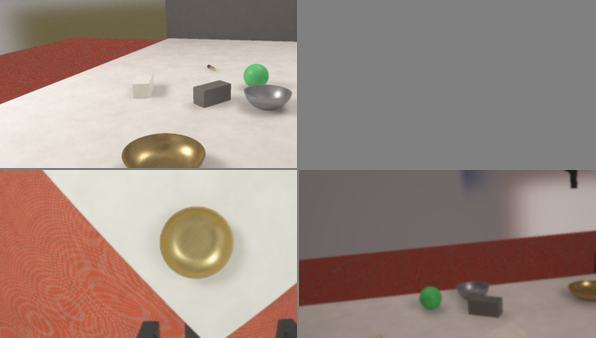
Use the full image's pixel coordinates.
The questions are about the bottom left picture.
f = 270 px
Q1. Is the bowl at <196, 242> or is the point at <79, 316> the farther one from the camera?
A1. The point at <79, 316>.

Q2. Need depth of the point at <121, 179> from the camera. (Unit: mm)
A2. Approximately 415 mm.

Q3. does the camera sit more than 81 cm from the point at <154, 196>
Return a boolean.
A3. False

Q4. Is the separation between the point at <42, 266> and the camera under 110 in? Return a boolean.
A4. True

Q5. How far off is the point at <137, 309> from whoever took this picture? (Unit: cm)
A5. Approximately 123.6 cm.

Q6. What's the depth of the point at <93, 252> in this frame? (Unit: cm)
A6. Approximately 119.4 cm.

